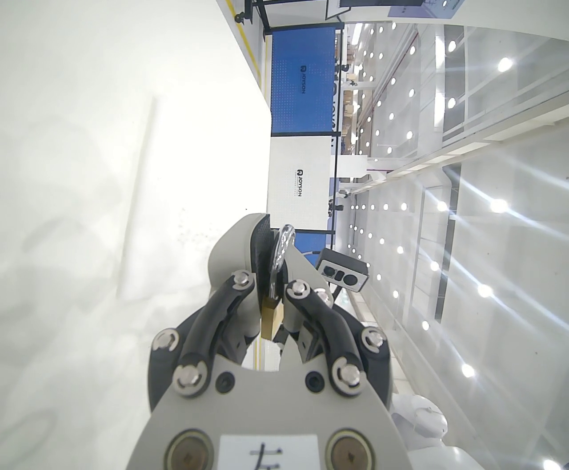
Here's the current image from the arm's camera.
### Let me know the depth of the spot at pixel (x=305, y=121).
~293.5 cm

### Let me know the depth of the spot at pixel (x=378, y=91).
~670.9 cm

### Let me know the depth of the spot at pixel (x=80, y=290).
~14.8 cm

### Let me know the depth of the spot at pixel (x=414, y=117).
~572.0 cm

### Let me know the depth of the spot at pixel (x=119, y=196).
~17.4 cm

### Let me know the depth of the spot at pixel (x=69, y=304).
~14.1 cm

